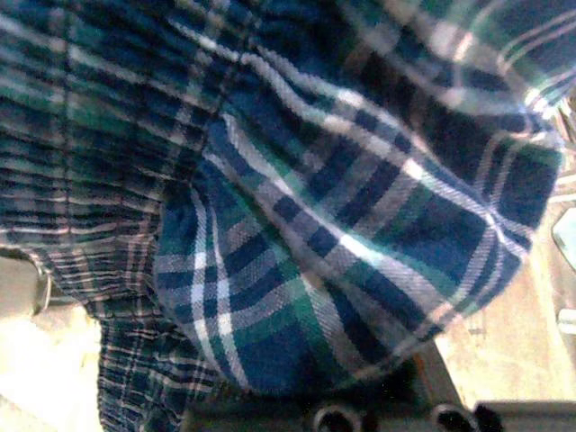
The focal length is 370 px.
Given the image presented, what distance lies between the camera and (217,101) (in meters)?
0.07

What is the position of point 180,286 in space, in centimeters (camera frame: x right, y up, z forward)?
(-2.0, -1.4, 6.9)

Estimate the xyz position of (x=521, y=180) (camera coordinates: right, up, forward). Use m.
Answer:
(0.040, 0.006, 0.063)

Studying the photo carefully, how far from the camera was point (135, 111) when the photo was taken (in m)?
0.07

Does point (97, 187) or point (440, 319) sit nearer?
point (440, 319)

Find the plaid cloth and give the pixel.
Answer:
[298,225]

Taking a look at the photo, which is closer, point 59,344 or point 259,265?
point 259,265

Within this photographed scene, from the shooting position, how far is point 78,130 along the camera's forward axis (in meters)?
0.07

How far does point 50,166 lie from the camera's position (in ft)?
0.25

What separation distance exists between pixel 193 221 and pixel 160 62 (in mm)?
30

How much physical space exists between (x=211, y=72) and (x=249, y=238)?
31 mm

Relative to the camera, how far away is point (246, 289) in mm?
63

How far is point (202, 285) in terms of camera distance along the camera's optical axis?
0.220 ft

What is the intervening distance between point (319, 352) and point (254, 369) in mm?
12

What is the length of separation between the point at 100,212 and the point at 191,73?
0.131 feet

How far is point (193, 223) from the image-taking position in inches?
2.86

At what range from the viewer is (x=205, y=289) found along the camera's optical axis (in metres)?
0.07

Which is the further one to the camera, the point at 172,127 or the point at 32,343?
the point at 32,343
